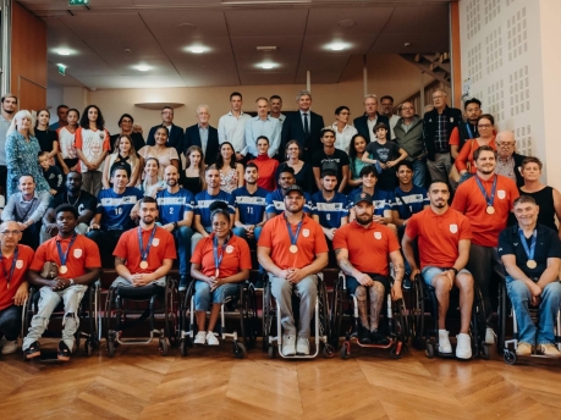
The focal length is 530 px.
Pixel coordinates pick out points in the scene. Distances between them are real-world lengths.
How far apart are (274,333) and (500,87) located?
3.54m

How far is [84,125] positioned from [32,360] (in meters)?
3.35

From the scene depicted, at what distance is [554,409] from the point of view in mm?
2715

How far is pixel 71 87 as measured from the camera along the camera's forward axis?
443 inches

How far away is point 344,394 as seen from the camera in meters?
2.97

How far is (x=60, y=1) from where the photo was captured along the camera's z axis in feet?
21.3

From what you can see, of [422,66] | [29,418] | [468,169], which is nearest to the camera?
[29,418]

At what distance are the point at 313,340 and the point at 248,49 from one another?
5758mm

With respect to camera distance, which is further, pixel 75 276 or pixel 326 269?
pixel 326 269

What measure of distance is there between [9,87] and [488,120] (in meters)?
5.52

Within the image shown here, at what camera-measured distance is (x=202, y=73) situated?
33.7ft

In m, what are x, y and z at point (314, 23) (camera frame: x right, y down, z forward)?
(0.48, -2.64, 7.40)

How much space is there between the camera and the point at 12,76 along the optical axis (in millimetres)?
6431

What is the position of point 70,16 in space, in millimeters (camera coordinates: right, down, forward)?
(-2814, -2593, 6986)

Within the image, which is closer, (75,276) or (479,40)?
(75,276)

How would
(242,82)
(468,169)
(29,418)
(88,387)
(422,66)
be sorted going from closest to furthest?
1. (29,418)
2. (88,387)
3. (468,169)
4. (422,66)
5. (242,82)

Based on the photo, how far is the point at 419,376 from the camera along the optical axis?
3319 mm

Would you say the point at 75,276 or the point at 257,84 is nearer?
the point at 75,276

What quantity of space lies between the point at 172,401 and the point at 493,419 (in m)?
1.65

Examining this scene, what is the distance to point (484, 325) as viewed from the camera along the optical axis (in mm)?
3840

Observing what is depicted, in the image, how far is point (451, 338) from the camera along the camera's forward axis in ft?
14.2

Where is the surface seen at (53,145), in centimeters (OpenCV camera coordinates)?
(-265, -75, 611)

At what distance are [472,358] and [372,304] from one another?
796 millimetres
